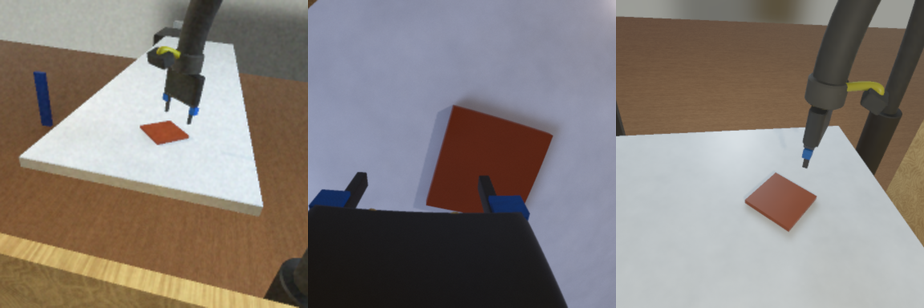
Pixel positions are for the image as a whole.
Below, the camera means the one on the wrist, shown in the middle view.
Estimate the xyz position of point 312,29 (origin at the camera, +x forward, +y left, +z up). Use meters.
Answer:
(0.168, 0.132, 0.113)

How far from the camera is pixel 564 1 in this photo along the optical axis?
0.613ft

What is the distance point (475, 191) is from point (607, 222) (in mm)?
211

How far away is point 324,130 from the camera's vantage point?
202 millimetres

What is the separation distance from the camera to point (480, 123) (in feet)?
0.691

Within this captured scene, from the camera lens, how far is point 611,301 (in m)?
0.393

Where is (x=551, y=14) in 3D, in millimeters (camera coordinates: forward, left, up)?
(191, -87, 129)

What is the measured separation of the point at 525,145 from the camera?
223 mm

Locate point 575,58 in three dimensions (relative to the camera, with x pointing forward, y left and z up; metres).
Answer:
(0.209, -0.112, 0.093)

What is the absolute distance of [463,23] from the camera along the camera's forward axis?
0.613 feet

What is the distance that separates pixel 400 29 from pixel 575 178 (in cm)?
23.5

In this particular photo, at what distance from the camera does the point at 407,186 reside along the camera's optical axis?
0.766 feet

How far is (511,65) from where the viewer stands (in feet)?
0.671

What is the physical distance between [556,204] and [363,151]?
218 millimetres

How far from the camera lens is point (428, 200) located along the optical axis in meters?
0.231
